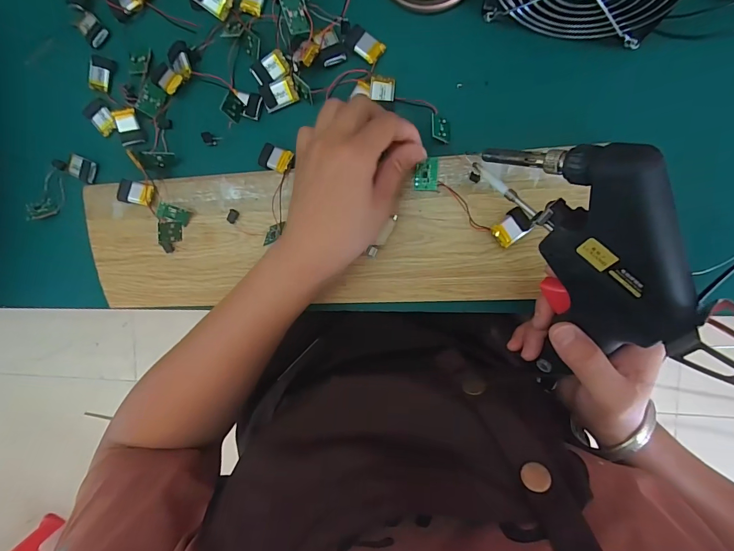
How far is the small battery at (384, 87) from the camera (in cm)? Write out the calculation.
Opposite edges: (382, 76), (382, 101)
Real size ≈ 2.1 cm
Apparent size = 101 - 76 = 25 px
Focal length ≈ 370 px
Depth = focal length × real size / apparent size = 370 × 2.1 / 25 = 31.1 cm
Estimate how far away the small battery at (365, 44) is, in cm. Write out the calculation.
Opposite edges: (347, 33), (380, 57)
Real size ≈ 3.4 cm
Apparent size = √((380 - 347)² + (57 - 33)²) = 41 px
Depth = focal length × real size / apparent size = 370 × 3.4 / 41 = 30.7 cm
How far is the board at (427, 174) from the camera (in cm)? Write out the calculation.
Opposite edges: (428, 157), (428, 191)
Real size ≈ 2.7 cm
Apparent size = 191 - 157 = 34 px
Depth = focal length × real size / apparent size = 370 × 2.7 / 34 = 29.4 cm
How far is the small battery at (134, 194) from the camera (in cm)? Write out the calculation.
Opposite edges: (117, 189), (155, 195)
Real size ≈ 3.5 cm
Apparent size = √((155 - 117)² + (195 - 189)²) = 38 px
Depth = focal length × real size / apparent size = 370 × 3.5 / 38 = 34.1 cm
